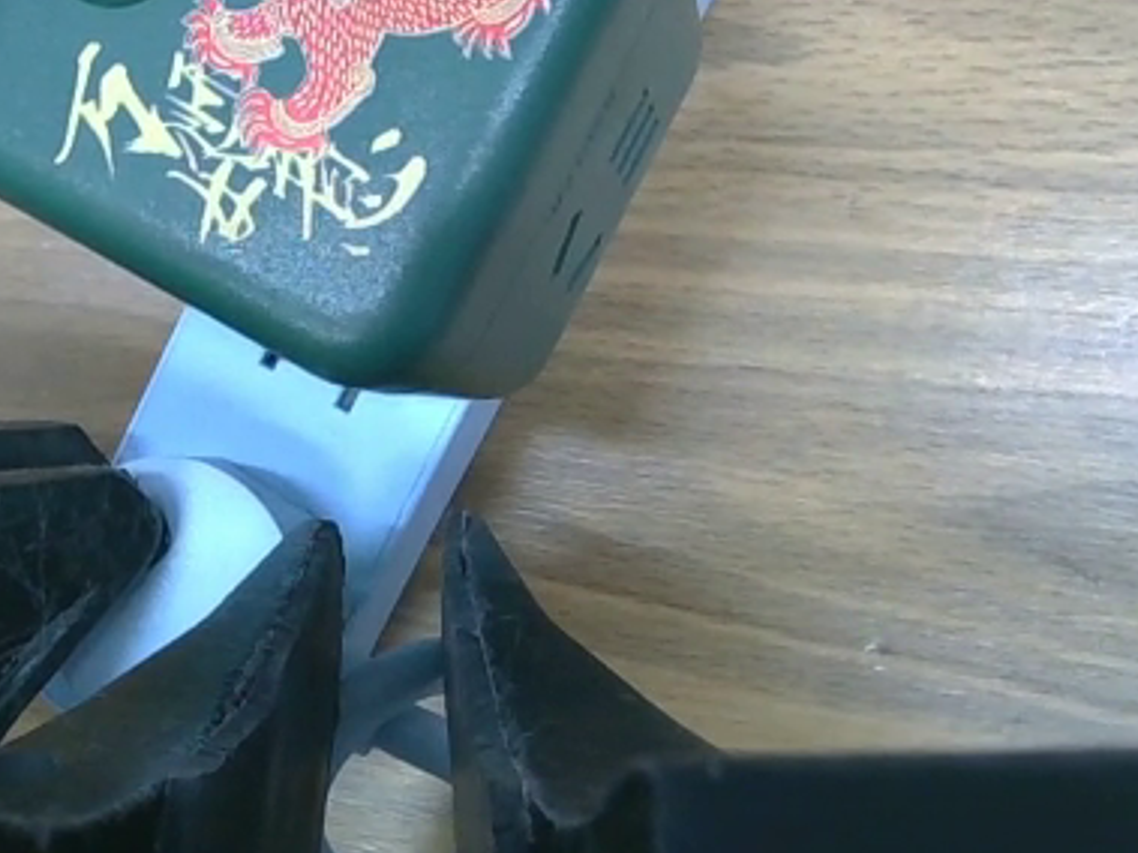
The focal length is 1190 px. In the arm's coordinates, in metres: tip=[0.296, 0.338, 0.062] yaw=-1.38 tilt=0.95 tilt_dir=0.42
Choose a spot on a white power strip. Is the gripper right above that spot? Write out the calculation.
White power strip: at (241, 446)
Spot straight below the gripper: (433, 538)
Error right in the picture: about -0.028 m
Error up in the picture: about 0.013 m
Picture right, in the arm's axes = (cos(yaw), sin(yaw)) = (cos(-1.38), sin(-1.38)) = (0.190, -0.982)
Picture up, in the arm's axes = (-sin(yaw), cos(yaw)) = (0.982, 0.190)
Move = error right * picture right + error up * picture up = -0.028 * (0.190, -0.982) + 0.013 * (0.982, 0.190) = (0.007, 0.030) m
Target = tip + move = (0.296, 0.338) + (0.007, 0.030) = (0.303, 0.368) m
Distance to move = sqrt(0.007^2 + 0.030^2) = 0.031 m
Lined up (within 0.02 m)? 0.031 >= 0.02, so no
